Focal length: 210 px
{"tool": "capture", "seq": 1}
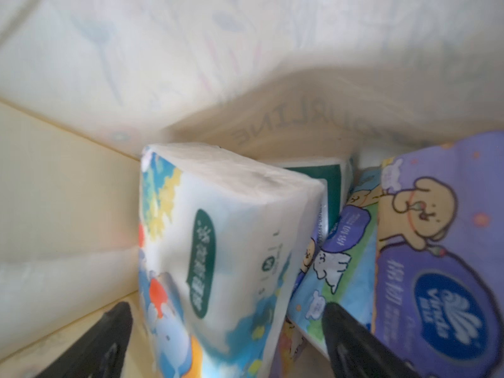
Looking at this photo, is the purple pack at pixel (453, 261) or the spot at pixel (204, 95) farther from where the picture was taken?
spot at pixel (204, 95)
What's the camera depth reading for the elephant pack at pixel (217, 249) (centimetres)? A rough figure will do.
8
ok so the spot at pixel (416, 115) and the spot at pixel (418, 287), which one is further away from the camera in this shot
spot at pixel (416, 115)
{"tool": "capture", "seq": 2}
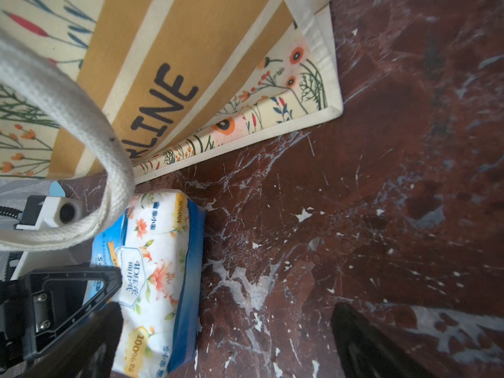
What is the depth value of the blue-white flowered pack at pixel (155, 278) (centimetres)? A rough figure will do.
16
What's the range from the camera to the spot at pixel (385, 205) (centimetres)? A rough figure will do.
16
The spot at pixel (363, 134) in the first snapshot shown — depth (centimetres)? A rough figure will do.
16
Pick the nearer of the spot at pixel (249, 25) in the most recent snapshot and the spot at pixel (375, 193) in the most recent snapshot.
spot at pixel (249, 25) in the most recent snapshot
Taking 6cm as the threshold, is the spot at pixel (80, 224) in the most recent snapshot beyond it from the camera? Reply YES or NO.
YES.
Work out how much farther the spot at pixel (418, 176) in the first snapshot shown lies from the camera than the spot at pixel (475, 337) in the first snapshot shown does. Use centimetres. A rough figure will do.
3
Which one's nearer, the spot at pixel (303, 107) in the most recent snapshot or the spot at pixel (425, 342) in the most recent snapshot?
spot at pixel (425, 342) in the most recent snapshot
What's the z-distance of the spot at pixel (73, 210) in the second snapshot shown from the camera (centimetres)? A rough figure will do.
22
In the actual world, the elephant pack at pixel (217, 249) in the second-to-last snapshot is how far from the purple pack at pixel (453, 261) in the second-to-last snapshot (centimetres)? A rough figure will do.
9
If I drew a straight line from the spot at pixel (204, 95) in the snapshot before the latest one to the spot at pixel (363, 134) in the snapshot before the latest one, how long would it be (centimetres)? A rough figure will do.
11
